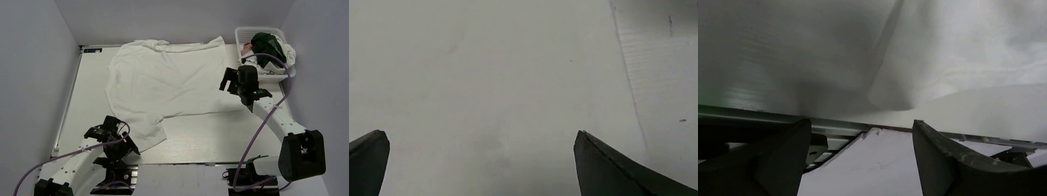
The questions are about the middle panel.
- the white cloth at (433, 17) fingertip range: 6.8 inches
